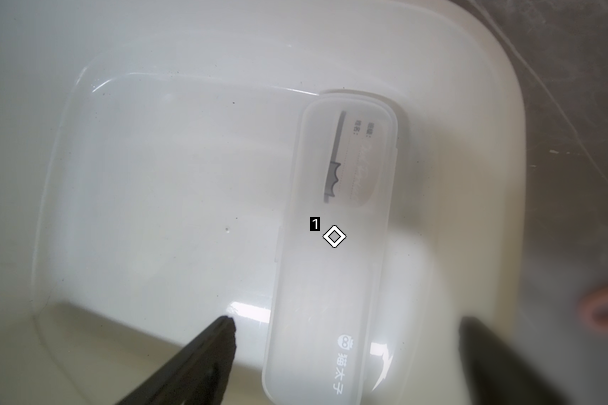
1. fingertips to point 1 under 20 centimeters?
yep
